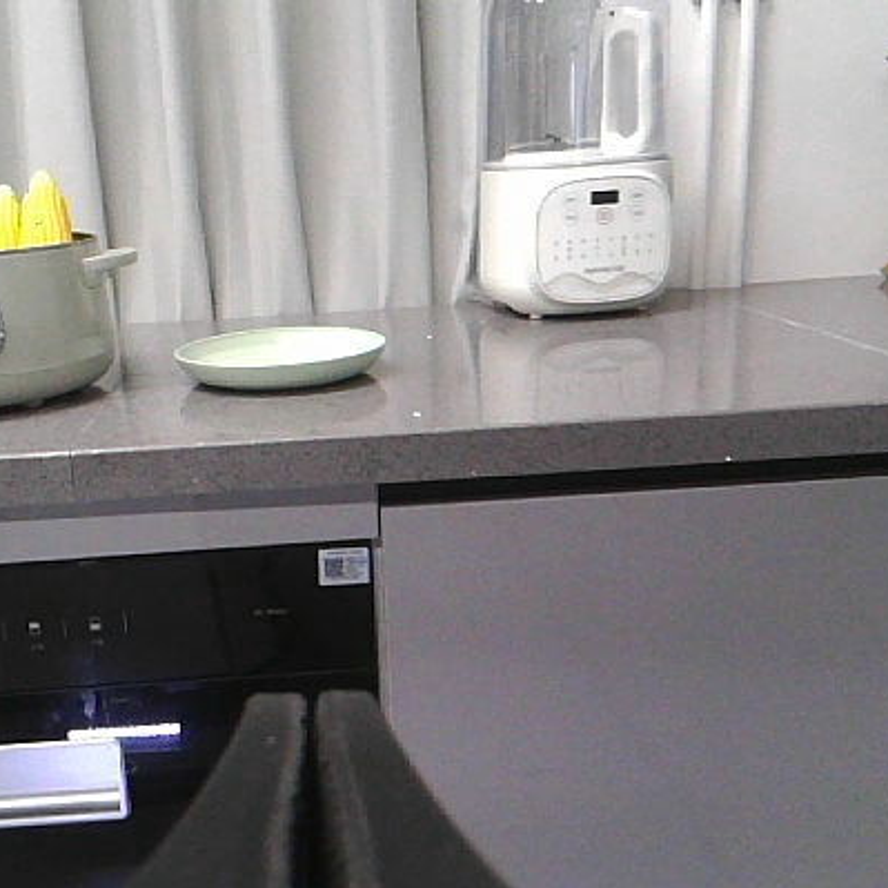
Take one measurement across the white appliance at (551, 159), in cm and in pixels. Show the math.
Real span ≈ 21.6 cm
Edges: (488, 159), (668, 159)
Span in pixels = 668 - 488 = 180 px
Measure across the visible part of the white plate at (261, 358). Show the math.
Real span ≈ 17.6 cm
Edges: (179, 363), (379, 353)
Span in pixels = √((379 - 179)² + (363 - 353)²) = 200 px
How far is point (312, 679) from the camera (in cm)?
88.6
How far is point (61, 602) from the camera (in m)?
0.856
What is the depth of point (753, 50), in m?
1.326
